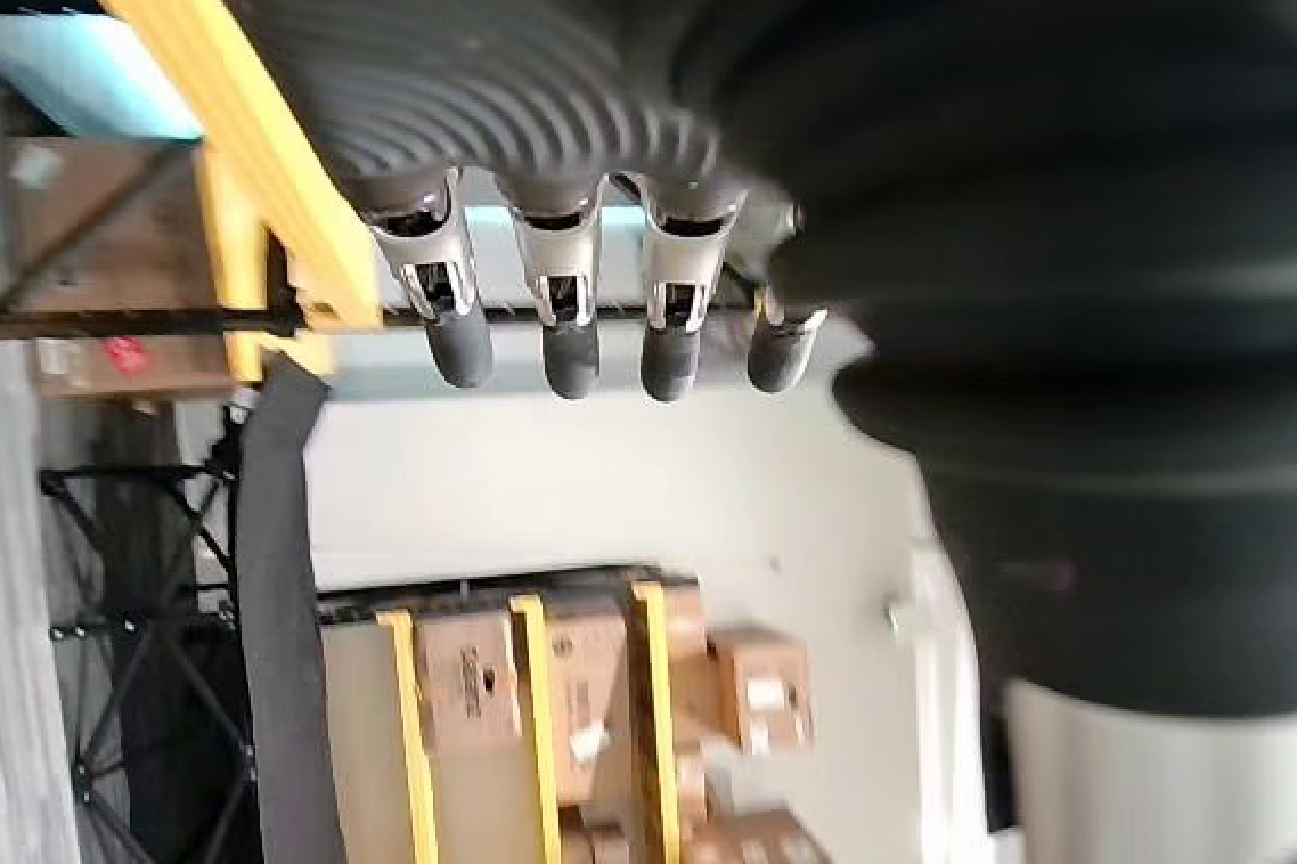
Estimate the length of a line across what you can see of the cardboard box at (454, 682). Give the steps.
True size ≈ 20.0 cm
Opposite edges: (420, 686), (515, 676)
Size in pixels = √((515 - 420)² + (686 - 676)²) = 96 px
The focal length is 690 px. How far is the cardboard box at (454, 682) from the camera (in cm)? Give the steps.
Depth = focal length × true size / size in pixels = 690 × 20.0 / 96 = 143.8 cm
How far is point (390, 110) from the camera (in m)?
0.072
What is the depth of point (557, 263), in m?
0.140
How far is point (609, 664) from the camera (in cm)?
166.4
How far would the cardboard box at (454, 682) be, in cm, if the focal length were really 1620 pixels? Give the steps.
Depth = focal length × true size / size in pixels = 1620 × 20.0 / 96 = 337.5 cm
